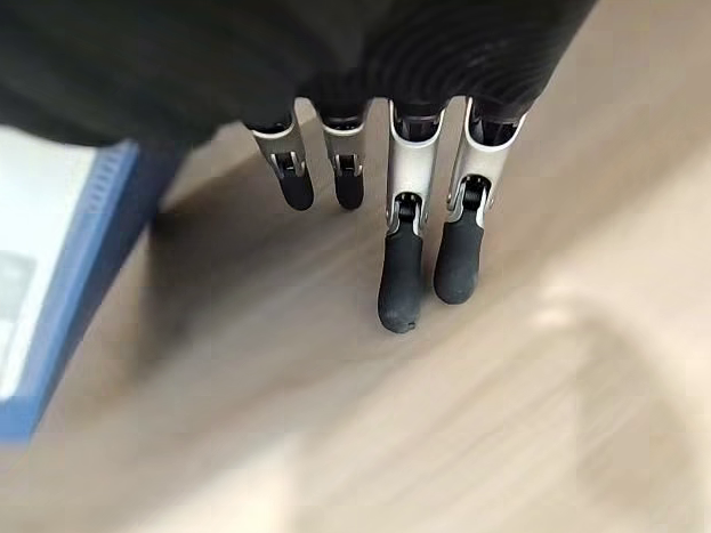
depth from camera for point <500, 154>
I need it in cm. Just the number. 11.3
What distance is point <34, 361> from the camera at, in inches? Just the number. 3.8
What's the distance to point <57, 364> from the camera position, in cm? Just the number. 9.8
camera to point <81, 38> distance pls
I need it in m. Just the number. 0.049
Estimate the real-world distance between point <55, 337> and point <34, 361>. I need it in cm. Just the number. 0.8
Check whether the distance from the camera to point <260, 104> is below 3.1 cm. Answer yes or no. no
